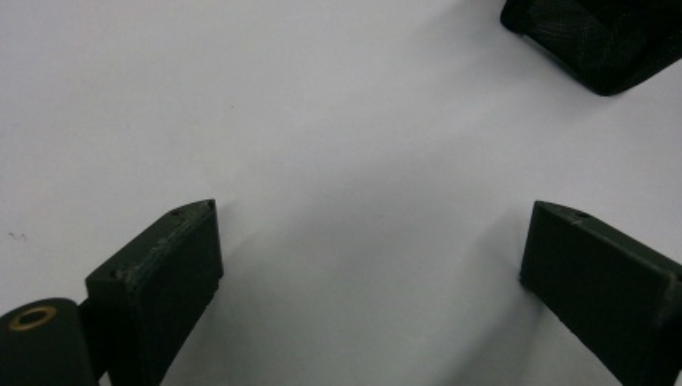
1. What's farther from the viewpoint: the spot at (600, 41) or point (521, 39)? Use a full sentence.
Of the pair the spot at (600, 41) and point (521, 39), the one farther out is point (521, 39).
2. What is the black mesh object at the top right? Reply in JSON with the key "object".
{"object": "part of a black mesh container"}
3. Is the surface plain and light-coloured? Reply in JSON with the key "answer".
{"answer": "yes"}
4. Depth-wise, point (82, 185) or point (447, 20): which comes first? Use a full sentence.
Looking at point (82, 185) and point (447, 20), what sits nearer the lens is point (82, 185).
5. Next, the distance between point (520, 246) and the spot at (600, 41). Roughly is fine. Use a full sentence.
The real-world distance between point (520, 246) and the spot at (600, 41) is approximately 78mm.
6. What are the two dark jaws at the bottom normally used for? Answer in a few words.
gripping objects
